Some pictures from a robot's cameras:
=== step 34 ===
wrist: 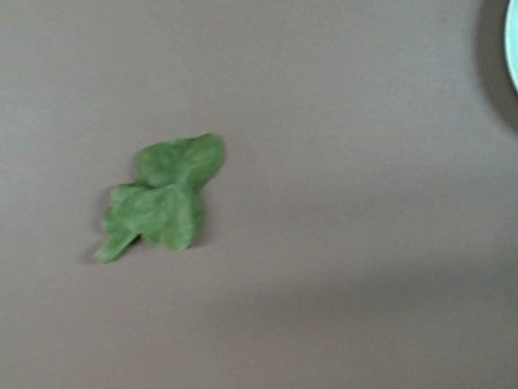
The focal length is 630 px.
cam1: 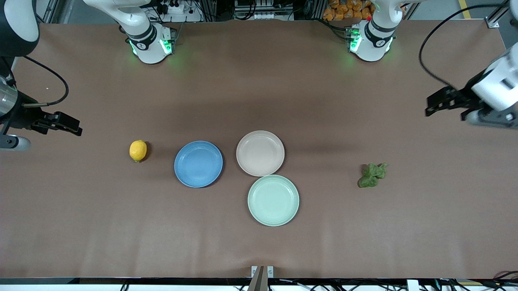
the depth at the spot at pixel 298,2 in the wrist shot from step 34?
Its depth is about 572 mm.
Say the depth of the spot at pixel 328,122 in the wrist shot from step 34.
The depth is 581 mm.
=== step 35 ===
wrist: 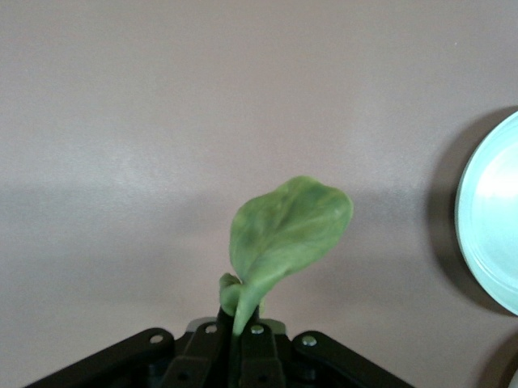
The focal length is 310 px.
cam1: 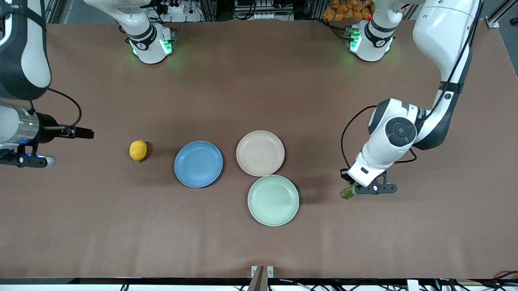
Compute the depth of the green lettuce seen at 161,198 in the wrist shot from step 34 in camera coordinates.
Maybe 522 mm.
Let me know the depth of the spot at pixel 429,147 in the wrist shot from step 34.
598 mm, roughly.
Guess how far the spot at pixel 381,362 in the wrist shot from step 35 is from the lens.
Maybe 291 mm.
